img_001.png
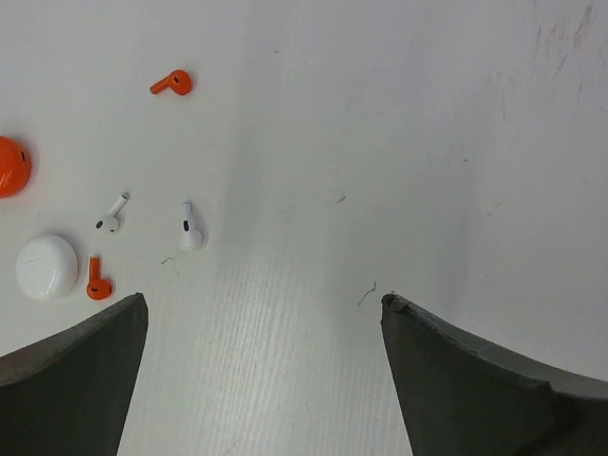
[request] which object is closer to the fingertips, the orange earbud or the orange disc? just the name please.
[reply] the orange earbud
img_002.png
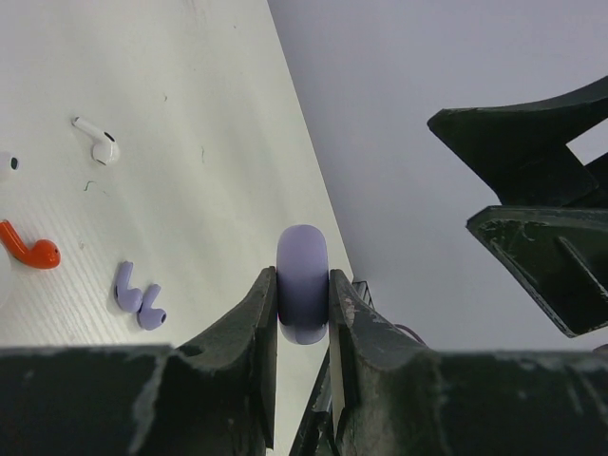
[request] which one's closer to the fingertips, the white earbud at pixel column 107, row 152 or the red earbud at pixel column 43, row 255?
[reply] the red earbud
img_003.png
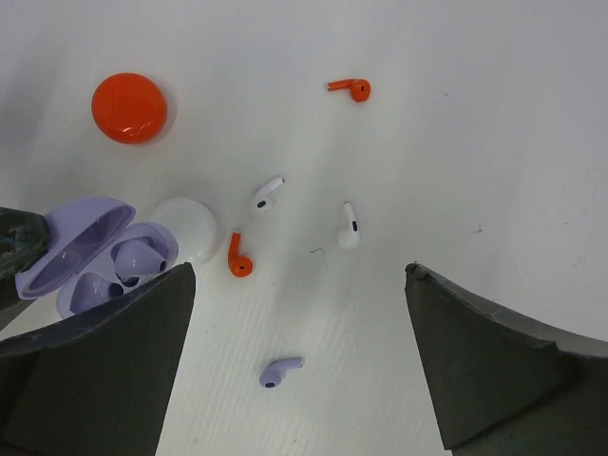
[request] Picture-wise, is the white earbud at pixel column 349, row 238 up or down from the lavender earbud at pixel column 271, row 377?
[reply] up
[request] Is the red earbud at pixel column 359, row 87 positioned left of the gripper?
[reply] no
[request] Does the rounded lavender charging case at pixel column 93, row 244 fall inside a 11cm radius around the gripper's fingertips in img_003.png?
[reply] yes
